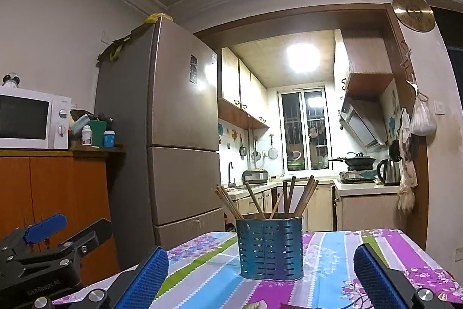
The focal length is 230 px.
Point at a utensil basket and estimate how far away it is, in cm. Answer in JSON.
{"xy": [270, 245], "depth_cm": 46.8}
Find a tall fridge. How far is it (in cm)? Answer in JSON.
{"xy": [158, 92], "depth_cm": 92.9}
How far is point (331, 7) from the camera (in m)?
1.261
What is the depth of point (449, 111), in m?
1.081
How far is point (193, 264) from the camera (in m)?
0.578
